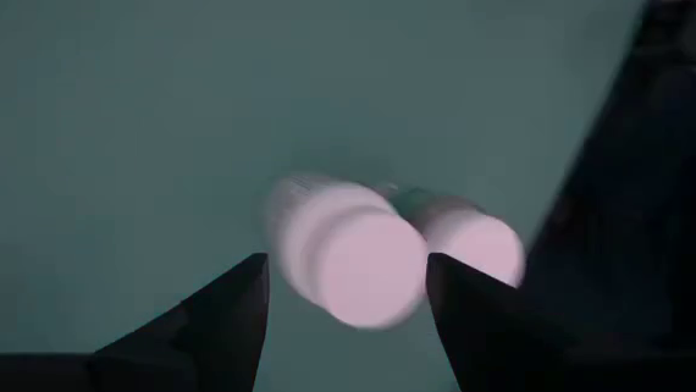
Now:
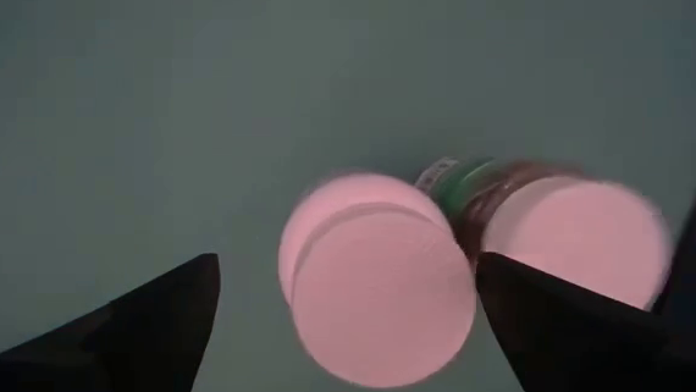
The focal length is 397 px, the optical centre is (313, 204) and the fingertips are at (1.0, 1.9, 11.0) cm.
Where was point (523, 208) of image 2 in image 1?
[450, 228]
